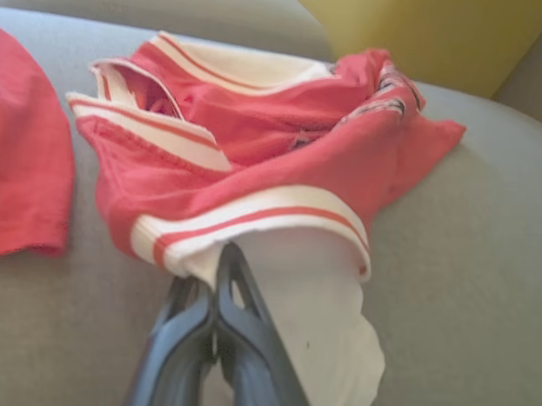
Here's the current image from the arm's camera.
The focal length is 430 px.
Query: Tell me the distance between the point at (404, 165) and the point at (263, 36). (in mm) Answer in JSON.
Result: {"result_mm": 467}
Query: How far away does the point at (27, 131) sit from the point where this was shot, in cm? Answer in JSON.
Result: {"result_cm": 20.4}
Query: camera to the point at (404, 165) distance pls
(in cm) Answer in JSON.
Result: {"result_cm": 33.7}
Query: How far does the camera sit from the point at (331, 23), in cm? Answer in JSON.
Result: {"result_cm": 86.8}
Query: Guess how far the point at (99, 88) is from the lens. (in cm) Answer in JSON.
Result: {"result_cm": 24.5}
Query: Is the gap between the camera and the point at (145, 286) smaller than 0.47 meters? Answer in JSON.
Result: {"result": true}
